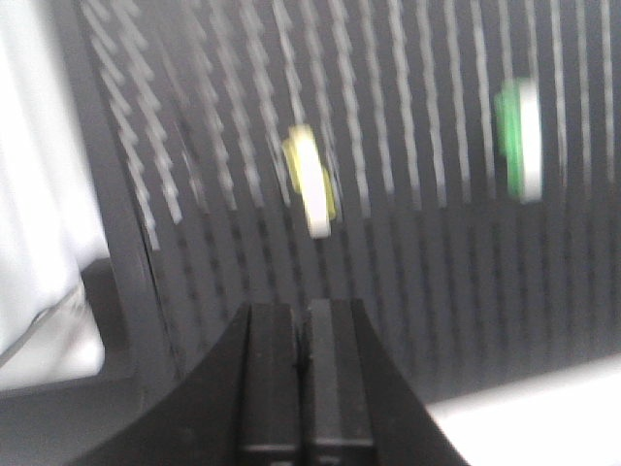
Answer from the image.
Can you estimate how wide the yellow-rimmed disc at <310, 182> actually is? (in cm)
2.2 cm
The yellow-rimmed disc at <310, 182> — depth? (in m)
0.277 m
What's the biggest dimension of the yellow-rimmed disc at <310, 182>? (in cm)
6.8 cm
